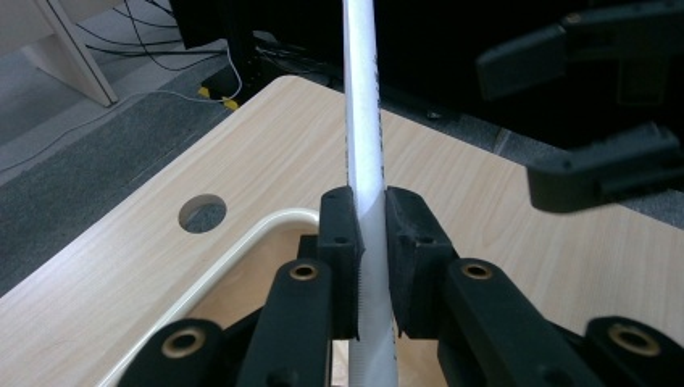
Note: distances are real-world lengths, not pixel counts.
measured distance point <218, 91> to point <504, 210>: 4.6 feet
point <125, 297> z distance from camera: 1.0 feet
which nearer point <99, 120> vs point <504, 210>: point <504, 210>
Distance (point <658, 189>, point <99, 120>): 5.7 feet
shallower of point <112, 168> and point <658, 189>: point <658, 189>
distance from point <75, 52> to point <125, 297>: 4.6 feet
point <75, 52> distance from viewpoint: 4.2 feet
